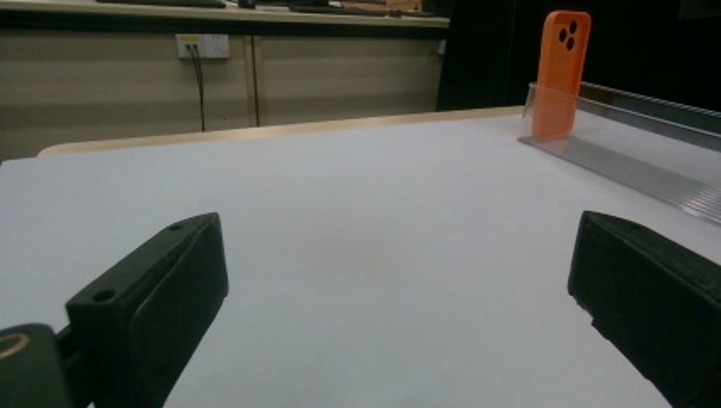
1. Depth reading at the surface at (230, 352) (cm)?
18.2 cm.
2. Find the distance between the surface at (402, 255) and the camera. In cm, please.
25.8 cm.
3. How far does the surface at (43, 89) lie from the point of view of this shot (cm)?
113.2 cm.
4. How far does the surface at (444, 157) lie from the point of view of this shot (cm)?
41.8 cm.
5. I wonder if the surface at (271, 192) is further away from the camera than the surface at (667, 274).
Yes.
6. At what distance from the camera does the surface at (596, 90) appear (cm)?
46.6 cm.
